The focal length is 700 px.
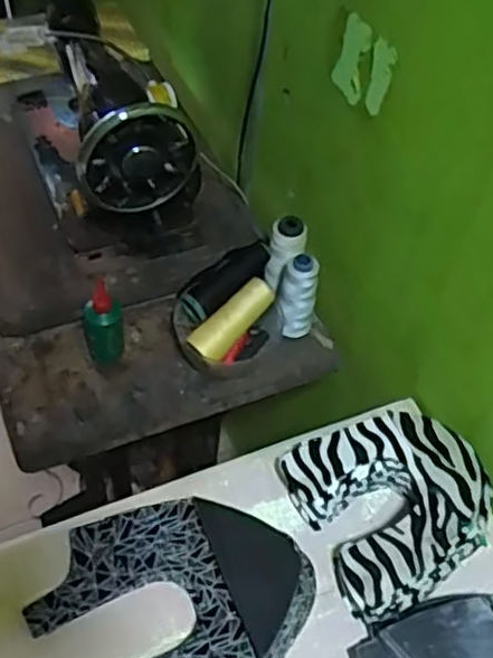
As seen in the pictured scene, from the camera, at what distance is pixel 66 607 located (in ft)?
2.021

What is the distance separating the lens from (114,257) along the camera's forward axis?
88.7 centimetres

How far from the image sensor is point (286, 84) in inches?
34.81

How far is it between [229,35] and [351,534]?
0.868 m

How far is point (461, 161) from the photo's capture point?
633 mm

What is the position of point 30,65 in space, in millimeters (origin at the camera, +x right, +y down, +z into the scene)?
(-356, -435, 1125)

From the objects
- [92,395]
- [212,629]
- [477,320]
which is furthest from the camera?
[92,395]

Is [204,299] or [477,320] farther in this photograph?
[204,299]

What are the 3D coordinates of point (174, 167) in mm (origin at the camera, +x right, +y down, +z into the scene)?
(-83, -186, 801)

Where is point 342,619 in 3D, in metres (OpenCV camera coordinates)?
(0.086, 0.263, 0.655)

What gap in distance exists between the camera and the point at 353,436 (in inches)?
27.37

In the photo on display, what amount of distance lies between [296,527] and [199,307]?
0.835 ft

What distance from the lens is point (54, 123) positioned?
1035 mm

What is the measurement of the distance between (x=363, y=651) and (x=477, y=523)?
15.1 cm

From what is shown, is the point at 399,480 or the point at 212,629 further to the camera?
the point at 399,480

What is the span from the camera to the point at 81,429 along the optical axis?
74.7 centimetres

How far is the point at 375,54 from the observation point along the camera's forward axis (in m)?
0.671

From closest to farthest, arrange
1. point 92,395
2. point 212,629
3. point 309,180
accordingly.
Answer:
point 212,629, point 92,395, point 309,180

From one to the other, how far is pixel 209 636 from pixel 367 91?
0.532 metres

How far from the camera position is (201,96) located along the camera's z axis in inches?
52.42

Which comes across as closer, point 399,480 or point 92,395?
point 399,480

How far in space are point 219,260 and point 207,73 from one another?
0.539 meters

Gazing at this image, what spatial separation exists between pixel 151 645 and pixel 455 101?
0.543m
